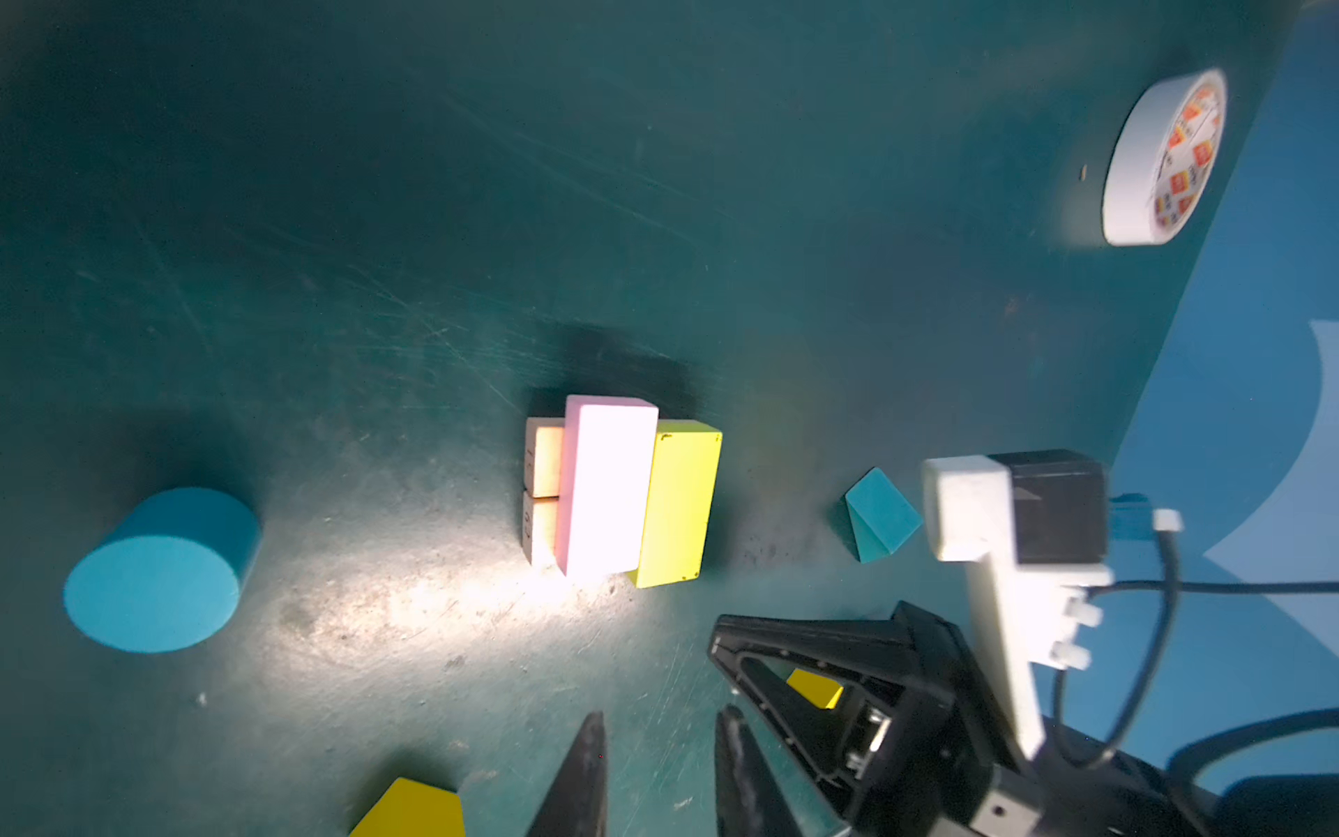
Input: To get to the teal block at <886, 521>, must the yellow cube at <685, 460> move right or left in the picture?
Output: right
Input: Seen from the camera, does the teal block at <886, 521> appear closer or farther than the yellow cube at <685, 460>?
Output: farther
